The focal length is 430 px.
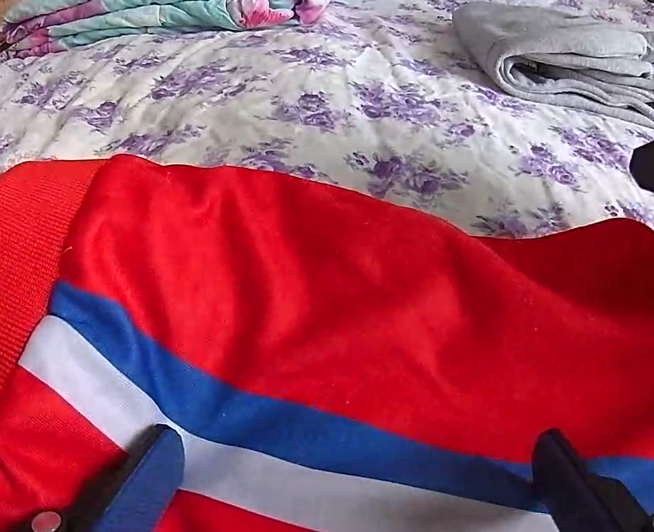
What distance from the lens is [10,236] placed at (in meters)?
0.11

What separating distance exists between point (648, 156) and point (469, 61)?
341mm

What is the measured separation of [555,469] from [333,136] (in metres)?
0.21

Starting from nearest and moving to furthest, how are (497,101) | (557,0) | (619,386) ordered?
1. (619,386)
2. (497,101)
3. (557,0)

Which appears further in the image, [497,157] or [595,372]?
[497,157]

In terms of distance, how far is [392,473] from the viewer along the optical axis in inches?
4.00

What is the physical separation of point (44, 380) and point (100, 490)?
0.03 meters

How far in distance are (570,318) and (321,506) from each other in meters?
0.10

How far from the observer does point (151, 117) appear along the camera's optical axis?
261 millimetres

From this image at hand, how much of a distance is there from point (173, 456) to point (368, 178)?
0.564 feet

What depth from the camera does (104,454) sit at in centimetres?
8.5

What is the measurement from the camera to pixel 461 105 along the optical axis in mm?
306

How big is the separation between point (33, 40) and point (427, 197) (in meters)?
0.56

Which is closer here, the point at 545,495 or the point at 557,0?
the point at 545,495

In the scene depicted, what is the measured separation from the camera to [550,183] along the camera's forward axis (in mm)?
240

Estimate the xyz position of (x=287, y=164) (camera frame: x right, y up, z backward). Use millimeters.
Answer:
(-20, 50, -209)

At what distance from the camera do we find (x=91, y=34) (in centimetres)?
42.2

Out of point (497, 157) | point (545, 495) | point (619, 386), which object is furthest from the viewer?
point (497, 157)

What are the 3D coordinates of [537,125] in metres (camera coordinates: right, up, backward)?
(0.161, 0.114, -0.299)

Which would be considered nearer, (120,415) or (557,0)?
(120,415)

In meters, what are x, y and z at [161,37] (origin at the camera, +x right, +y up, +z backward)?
(-0.179, 0.247, -0.394)

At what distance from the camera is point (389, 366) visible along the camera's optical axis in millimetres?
120

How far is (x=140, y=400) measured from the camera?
0.10m
